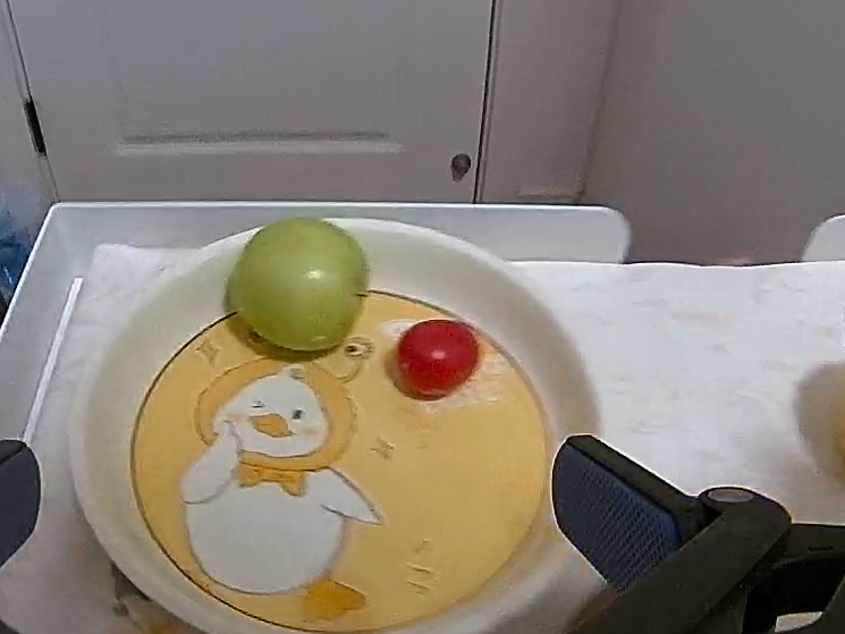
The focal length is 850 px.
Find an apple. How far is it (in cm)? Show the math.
Location: (297, 282)
Opposite edges: (270, 343), (329, 224)
Size in the image = √((329 - 270)² + (343 - 224)²) = 133 px
Actual size ≈ 5.4 cm
Distance from the camera = focal length × actual size / size in the image = 850 × 5.4 / 133 = 34.5 cm
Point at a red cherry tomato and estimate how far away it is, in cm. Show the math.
Location: (436, 354)
Opposite edges: (396, 358), (479, 358)
Size in the image = 479 - 396 = 83 px
Actual size ≈ 3.4 cm
Distance from the camera = focal length × actual size / size in the image = 850 × 3.4 / 83 = 34.8 cm
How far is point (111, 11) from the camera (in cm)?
128.1
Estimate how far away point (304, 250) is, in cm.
34.0
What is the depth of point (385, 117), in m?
1.398
